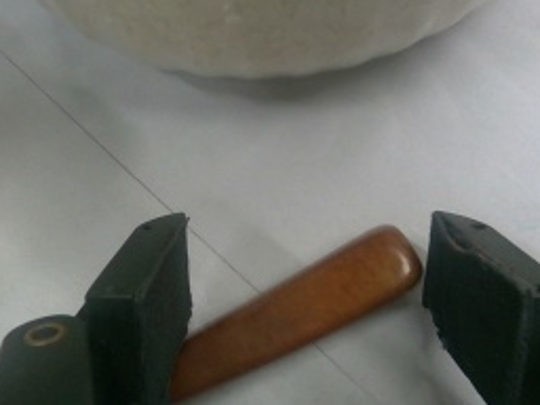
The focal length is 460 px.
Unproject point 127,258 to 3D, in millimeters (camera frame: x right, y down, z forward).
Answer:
(-24, 9, 76)

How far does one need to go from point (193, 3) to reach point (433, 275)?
0.07 metres

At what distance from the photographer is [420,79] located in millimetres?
133

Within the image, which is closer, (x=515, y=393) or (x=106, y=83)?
(x=515, y=393)

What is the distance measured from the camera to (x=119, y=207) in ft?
0.41

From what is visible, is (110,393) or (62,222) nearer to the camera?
(110,393)

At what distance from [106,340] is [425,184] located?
0.09 m

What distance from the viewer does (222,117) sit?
0.13m

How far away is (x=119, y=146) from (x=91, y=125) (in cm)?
1.2

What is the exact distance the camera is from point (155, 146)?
0.432 ft

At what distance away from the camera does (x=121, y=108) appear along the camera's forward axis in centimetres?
13.8

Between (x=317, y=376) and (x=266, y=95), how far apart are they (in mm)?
79

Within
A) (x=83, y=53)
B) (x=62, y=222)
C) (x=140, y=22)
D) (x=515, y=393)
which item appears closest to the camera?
(x=515, y=393)

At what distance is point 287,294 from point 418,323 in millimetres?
31

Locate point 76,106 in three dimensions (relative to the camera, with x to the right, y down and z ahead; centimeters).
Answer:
(-5.9, -2.9, 14.0)

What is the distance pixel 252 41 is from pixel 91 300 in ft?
0.21

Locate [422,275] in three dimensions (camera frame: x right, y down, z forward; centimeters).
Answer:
(3.7, 1.8, 10.9)

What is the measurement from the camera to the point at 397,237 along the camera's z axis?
11.0cm

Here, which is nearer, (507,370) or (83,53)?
(507,370)

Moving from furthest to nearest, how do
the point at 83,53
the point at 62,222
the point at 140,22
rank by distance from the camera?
the point at 83,53, the point at 62,222, the point at 140,22

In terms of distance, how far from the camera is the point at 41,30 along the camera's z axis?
15.5 centimetres

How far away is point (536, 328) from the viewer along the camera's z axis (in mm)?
64

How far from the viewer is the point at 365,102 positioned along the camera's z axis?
0.13 meters
